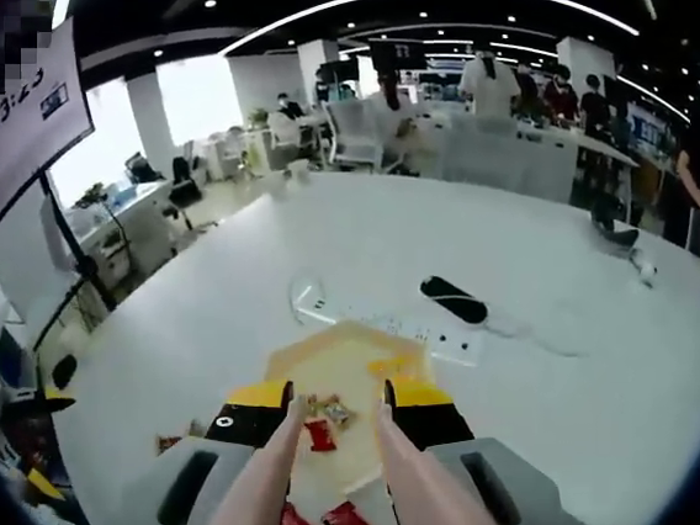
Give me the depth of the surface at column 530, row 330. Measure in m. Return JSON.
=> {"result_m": 0.312}
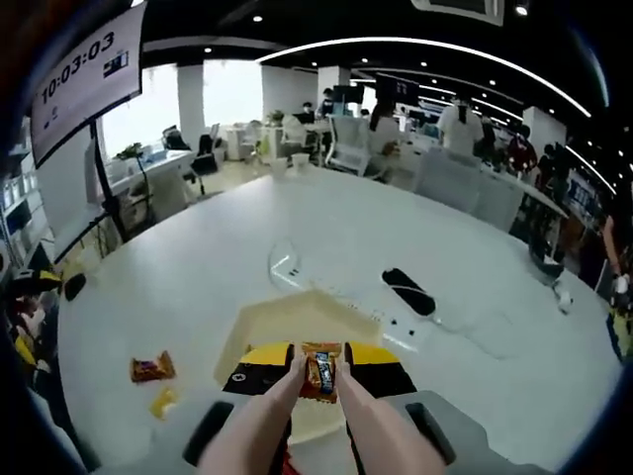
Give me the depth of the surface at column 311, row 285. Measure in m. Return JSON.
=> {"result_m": 0.363}
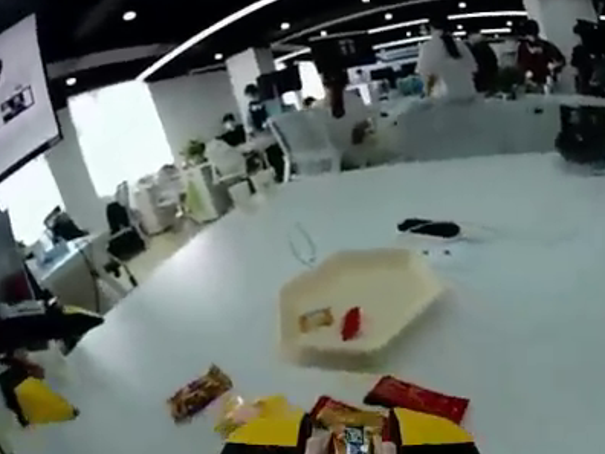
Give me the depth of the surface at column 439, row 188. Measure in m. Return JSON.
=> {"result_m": 0.717}
